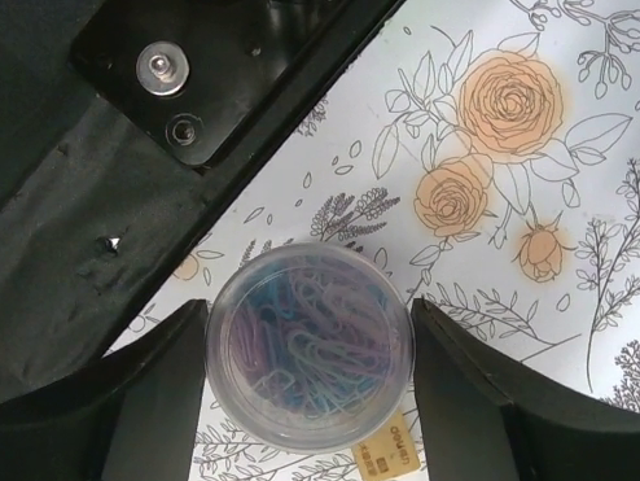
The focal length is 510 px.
viewer distance to point (209, 221) (meters):
0.197
point (327, 162) camera range (meters):
0.193
farther from lens, point (123, 81) or point (406, 358):
point (123, 81)
point (552, 87) depth estimate (meters):
0.189
lens-to-point (34, 236) distance (meters):
0.198
